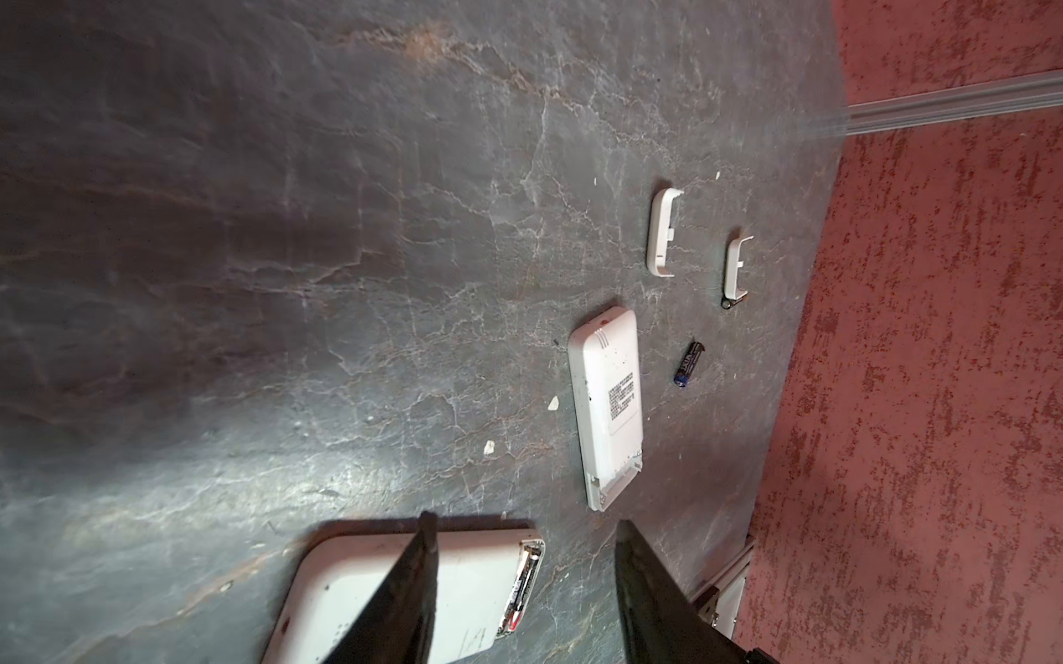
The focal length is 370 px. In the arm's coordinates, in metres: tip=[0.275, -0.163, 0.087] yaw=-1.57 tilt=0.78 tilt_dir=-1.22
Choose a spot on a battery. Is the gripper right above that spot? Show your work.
Battery: at (695, 349)
Going straight down, the gripper lands at: (386, 430)
Error right in the picture: about 0.280 m
Error up in the picture: about -0.019 m, ignoring height (the point only appears above the landing spot because of the viewpoint)
Picture right, in the arm's axes = (cos(yaw), sin(yaw)) = (cos(-1.57), sin(-1.57)) = (0.001, -1.000)
Picture up, in the arm's axes = (-sin(yaw), cos(yaw)) = (1.000, 0.001)
Move = error right * picture right + error up * picture up = 0.280 * (0.001, -1.000) + (-0.019) * (1.000, 0.001) = (-0.019, -0.280) m
New position = tip + move = (0.275, -0.163) + (-0.019, -0.280) = (0.256, -0.443) m
Distance to move = sqrt((-0.019)^2 + (-0.280)^2) = 0.281 m
Lined up (within 0.02 m)? 0.281 >= 0.02, so no
